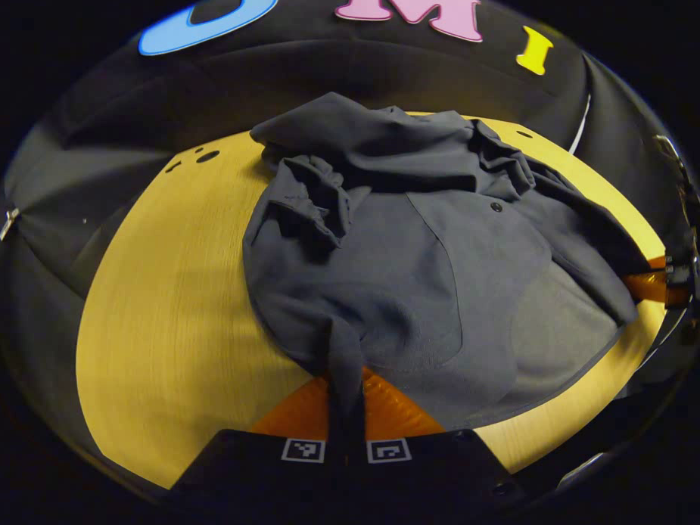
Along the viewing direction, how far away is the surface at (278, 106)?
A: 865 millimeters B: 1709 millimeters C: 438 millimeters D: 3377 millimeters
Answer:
C
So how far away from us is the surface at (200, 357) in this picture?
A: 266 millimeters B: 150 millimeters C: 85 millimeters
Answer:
B
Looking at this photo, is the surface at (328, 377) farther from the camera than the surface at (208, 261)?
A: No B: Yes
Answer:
A
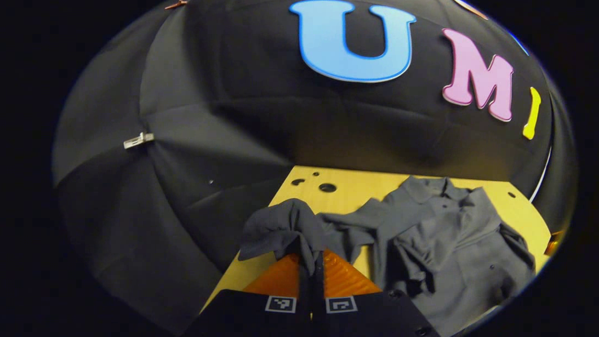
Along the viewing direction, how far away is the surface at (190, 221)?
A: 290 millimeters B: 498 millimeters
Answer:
B
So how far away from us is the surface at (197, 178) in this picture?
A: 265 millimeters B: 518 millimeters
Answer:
B
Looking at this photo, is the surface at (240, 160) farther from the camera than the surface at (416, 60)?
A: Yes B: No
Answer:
A
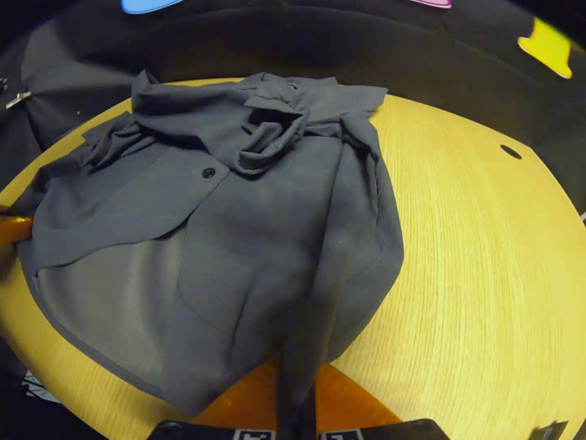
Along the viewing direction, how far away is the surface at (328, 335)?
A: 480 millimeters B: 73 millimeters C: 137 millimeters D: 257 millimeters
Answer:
C
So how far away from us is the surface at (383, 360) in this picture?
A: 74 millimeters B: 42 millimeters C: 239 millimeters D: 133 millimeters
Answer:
D
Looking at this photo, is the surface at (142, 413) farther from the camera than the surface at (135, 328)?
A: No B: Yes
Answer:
A
